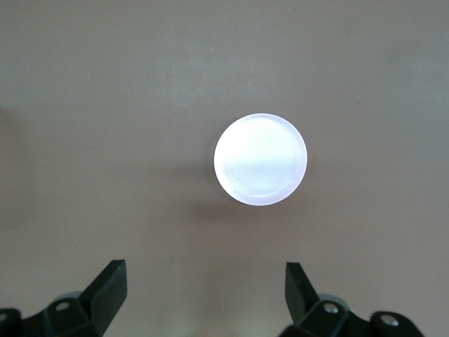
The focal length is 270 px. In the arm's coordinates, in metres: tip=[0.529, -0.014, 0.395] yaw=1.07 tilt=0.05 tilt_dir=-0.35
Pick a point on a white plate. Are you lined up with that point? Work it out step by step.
White plate: at (261, 151)
Spot straight below the gripper: (217, 167)
Offset right in the picture ~ 0.089 m
Offset up in the picture ~ 0.031 m
Picture right, in the arm's axes = (cos(yaw), sin(yaw)) = (cos(1.07), sin(1.07)) = (0.480, 0.877)
Picture up, in the arm's axes = (-sin(yaw), cos(yaw)) = (-0.877, 0.480)
Move = offset right * picture right + offset up * picture up = 0.089 * (0.480, 0.877) + 0.031 * (-0.877, 0.480) = (0.016, 0.093) m
Goal = tip + move = (0.529, -0.014) + (0.016, 0.093) = (0.545, 0.079) m
Length of the move = sqrt(0.016**2 + 0.093**2) = 0.094 m
Lined up (within 0.02 m)? 0.094 >= 0.02, so no
